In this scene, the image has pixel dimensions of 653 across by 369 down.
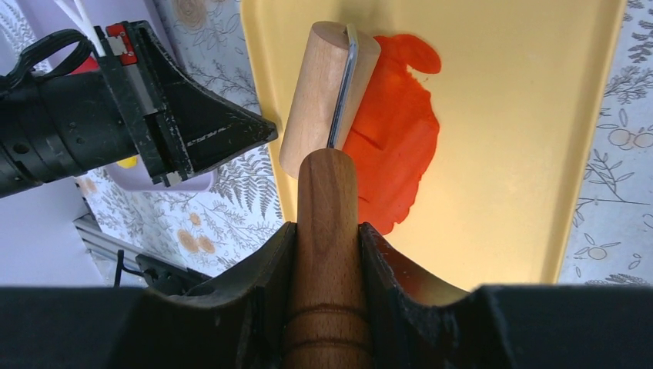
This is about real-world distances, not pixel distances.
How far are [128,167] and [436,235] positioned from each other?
1.289 ft

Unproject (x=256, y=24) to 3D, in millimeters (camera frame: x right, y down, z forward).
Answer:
(-55, -125, 251)

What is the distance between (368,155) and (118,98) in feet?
0.54

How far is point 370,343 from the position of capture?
85 mm

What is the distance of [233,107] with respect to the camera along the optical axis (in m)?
0.24

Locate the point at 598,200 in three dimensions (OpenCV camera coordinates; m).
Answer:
(0.159, 0.007, 0.195)

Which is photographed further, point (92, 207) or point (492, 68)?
point (92, 207)

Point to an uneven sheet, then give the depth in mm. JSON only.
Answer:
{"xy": [396, 138], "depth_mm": 236}

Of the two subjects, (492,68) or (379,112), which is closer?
(492,68)

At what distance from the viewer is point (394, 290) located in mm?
73

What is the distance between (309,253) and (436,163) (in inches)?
5.72

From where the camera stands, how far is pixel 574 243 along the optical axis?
21.3cm

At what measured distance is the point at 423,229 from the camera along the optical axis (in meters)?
0.26

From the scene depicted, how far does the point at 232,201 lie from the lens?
369mm

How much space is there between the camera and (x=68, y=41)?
0.17 m

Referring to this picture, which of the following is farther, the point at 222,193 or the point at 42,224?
the point at 42,224

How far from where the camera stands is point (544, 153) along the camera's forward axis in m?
0.20

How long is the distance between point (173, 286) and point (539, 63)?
1.714 feet
